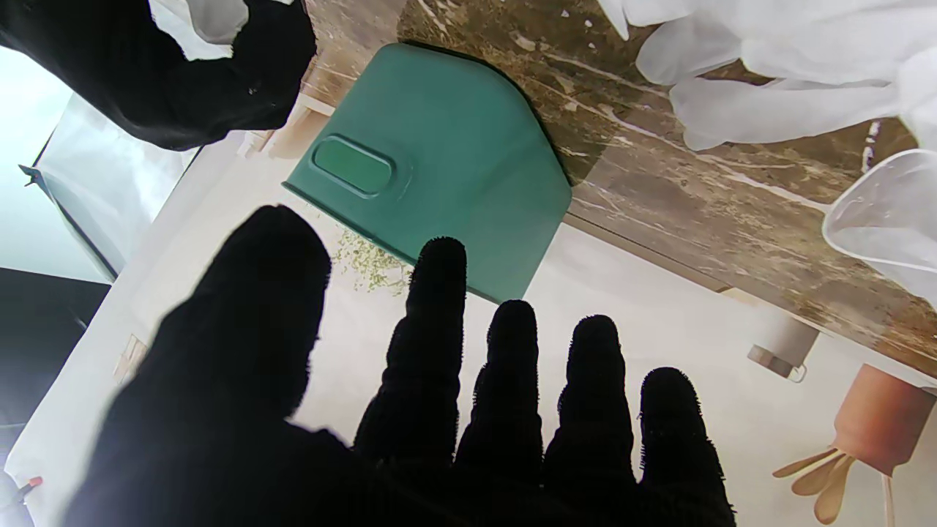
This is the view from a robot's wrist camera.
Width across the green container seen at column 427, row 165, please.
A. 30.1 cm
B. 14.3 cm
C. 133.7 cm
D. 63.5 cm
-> B
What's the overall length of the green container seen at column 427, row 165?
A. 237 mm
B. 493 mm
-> A
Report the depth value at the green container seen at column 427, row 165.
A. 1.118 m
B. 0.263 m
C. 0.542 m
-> B
